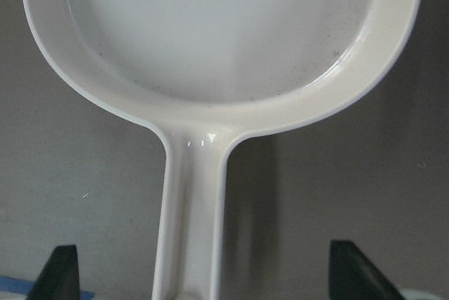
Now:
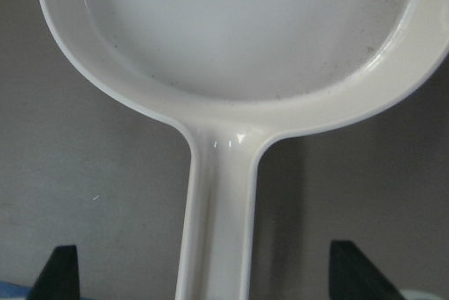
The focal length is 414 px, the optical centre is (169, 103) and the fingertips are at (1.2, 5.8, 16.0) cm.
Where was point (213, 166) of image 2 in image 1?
[188, 164]
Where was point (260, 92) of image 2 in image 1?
[235, 95]
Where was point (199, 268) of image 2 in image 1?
[177, 258]
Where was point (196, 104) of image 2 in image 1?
[175, 107]
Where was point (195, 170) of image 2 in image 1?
[169, 168]
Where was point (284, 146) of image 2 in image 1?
[257, 146]
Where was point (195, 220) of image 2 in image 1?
[170, 214]
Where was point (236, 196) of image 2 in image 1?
[208, 191]
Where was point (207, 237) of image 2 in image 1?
[184, 229]
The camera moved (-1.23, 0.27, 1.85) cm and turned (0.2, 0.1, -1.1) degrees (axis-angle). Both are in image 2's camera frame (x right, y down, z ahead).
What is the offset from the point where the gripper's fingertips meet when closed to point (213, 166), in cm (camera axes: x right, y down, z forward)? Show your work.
Match in image 1: (188, 164)
Lens distortion: small
Without the rotation = (188, 164) rotated by (-0.2, -0.1, 1.1) degrees = (186, 166)
Disparity in x = 186 - 213 = -27 px
Pixels from centre = 186 - 169 = 17 px
Depth = (focal length * move right - pixels from centre * move ahead) / disparity = (414 * (-1.23) - 17 * 1.85) / (-27) = (-509.22 - 31.45) / (-27) = -540.67 / (-27) = 20.0 cm
Right of the camera = (x - centre x) * depth / focal length = (213 - 169) * 20.0 / 414 = 2.1 cm
Down from the camera = (y - centre y) * depth / focal length = (166 - 103) * 20.0 / 414 = 3.0 cm
Offset = (right, down, depth) - fingertips = (2.1, 3.0, 20.0) - (1.2, 5.8, 16.0) = (0.9, -2.8, 4.0) cm
Between the fingers? no
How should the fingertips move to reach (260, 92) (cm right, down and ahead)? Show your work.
Match in image 1: (235, 95)
Lens distortion: small
Without the rotation = (235, 95) rotated by (-0.2, -0.1, 1.1) degrees = (234, 98)
Disparity in x = 234 - 260 = -26 px
Pixels from centre = 234 - 169 = 65 px
Depth = (focal length * move right - pixels from centre * move ahead) / disparity = (414 * (-1.23) - 65 * 1.85) / (-26) = (-509.22 - 120.25) / (-26) = -629.47 / (-26) = 24.2 cm
Right of the camera = (x - centre x) * depth / focal length = (260 - 169) * 24.2 / 414 = 5.3 cm
Down from the camera = (y - centre y) * depth / focal length = (92 - 103) * 24.2 / 414 = -0.6 cm
Offset = (right, down, depth) - fingertips = (5.3, -0.6, 24.2) - (1.2, 5.8, 16.0) = (4.1, -6.4, 8.2) cm
Between the fingers? no
